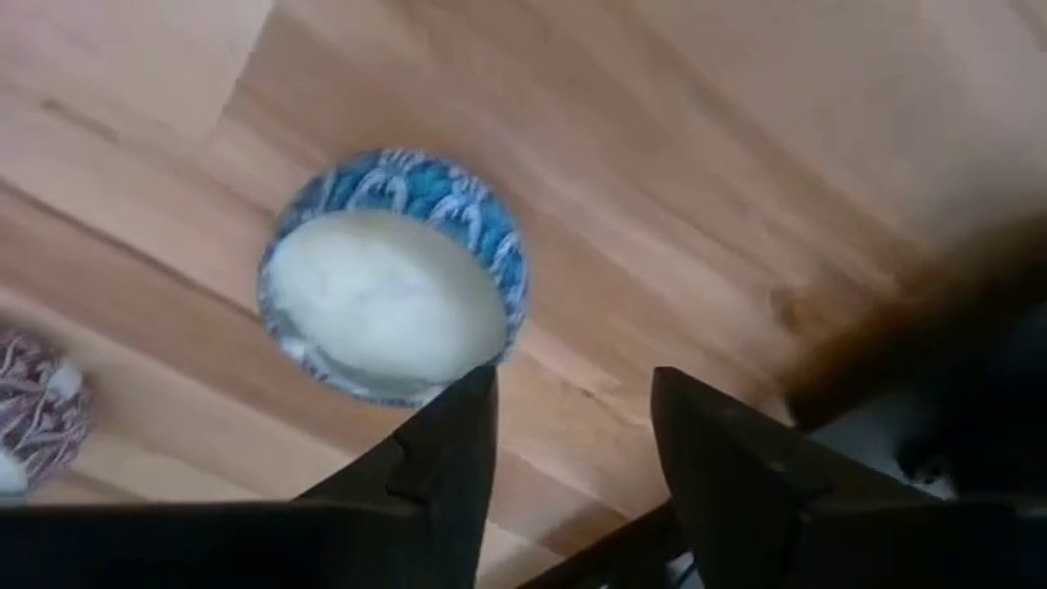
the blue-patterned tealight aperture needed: 6.3 centimetres
